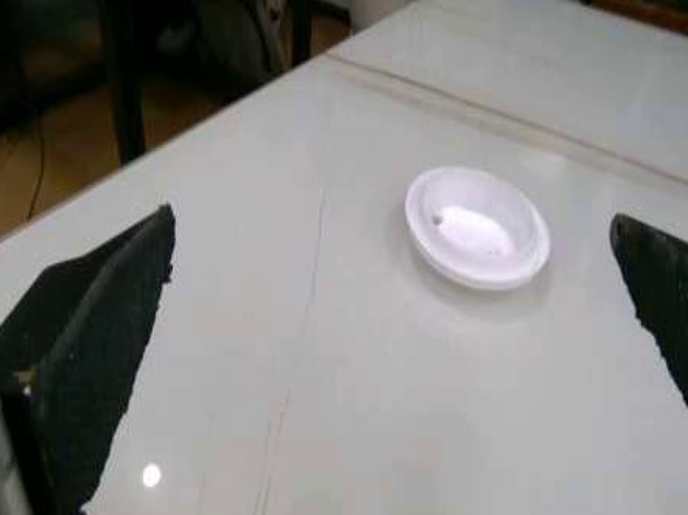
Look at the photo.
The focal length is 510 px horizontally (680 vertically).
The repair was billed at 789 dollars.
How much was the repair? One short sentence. The repair cost 789 dollars.
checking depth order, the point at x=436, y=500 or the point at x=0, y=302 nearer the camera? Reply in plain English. The point at x=436, y=500 is in front.
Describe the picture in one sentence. A small white oval dish sits on a glossy white tabletop between two dark gripper fingers.
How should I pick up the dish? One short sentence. Grip it gently by opposite sides of its rim and lift it straight up.
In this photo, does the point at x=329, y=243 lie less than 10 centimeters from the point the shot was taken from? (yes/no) No
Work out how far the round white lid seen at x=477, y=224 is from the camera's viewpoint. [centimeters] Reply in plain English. It's about 33.8 centimeters away.
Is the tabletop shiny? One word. Yes
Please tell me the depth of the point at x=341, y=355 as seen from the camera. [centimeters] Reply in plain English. I'd estimate 26.7 centimeters.
